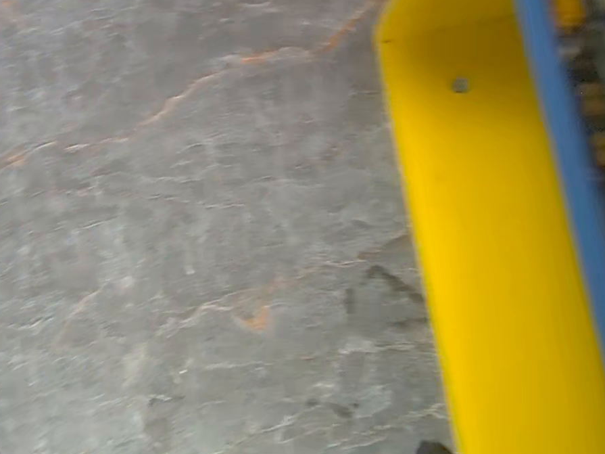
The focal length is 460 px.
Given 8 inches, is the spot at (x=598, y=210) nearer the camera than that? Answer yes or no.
Yes
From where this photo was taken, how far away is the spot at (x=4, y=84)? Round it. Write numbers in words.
Ten inches
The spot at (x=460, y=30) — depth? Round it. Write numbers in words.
Eleven inches
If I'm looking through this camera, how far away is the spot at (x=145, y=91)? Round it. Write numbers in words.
Eleven inches
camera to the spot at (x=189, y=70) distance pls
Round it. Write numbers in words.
Eleven inches
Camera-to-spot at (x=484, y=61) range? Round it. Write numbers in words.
Eleven inches
